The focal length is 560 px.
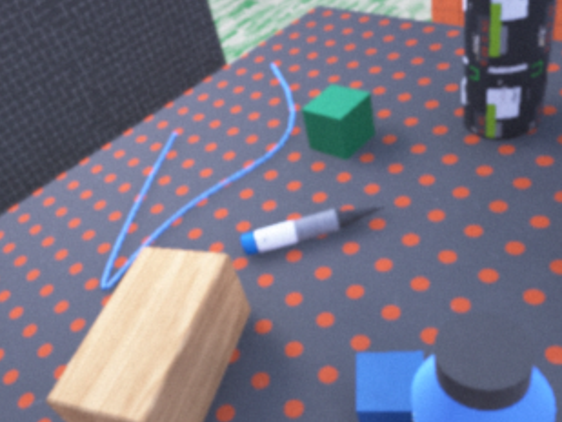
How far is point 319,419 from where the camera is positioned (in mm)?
280

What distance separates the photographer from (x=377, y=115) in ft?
1.564

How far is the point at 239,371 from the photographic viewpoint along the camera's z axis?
0.312 metres

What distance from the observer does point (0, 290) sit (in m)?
0.413

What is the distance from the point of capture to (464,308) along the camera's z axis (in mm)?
314

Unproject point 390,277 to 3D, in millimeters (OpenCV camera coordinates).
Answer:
(65, 41, 342)

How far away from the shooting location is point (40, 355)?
0.353 m

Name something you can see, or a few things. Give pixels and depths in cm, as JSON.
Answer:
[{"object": "bottle", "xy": [471, 410], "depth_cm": 18.1}, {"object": "can", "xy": [508, 26], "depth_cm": 36.0}, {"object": "cube", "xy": [386, 395], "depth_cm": 25.0}, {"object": "block", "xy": [155, 357], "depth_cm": 26.5}, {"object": "marker", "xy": [302, 230], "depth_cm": 37.3}]

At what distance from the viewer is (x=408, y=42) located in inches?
21.96

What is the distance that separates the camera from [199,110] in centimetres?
55.5

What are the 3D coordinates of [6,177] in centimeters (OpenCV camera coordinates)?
(-37.1, -4.4, 72.8)
